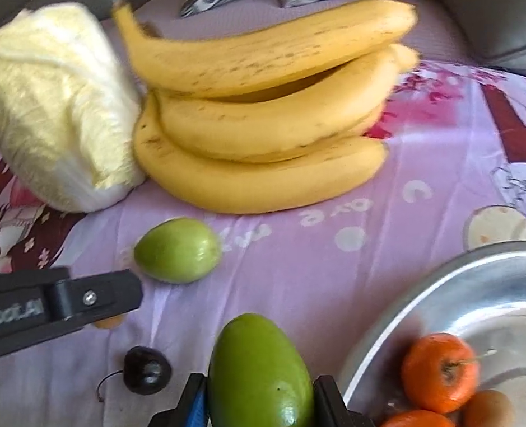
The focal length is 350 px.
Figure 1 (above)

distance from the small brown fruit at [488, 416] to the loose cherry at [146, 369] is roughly 17.3 centimeters
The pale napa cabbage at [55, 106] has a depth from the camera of 16.4 centimeters.
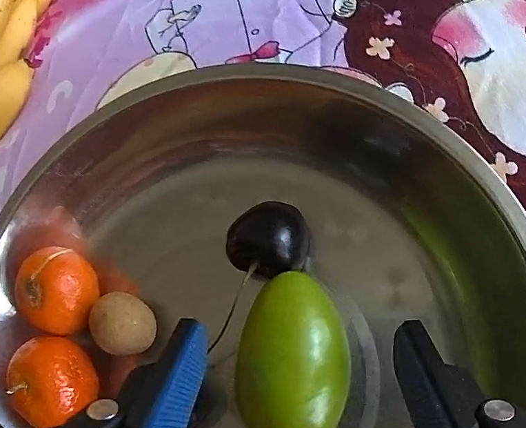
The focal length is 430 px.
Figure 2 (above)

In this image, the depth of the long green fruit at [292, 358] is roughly 12.5 centimeters.
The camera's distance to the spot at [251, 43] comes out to 19.5 centimeters.
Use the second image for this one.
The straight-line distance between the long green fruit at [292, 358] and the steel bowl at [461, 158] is 8.3 centimeters.
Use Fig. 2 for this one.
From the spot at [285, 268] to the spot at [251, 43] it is 11.4 centimeters.
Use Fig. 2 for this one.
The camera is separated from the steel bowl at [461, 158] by 12.5 centimeters.
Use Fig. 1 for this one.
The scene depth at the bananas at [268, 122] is 19.4 centimeters.
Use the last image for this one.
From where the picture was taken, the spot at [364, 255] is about 15.4 centimeters away.
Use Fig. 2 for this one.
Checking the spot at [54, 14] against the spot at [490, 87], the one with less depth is the spot at [490, 87].
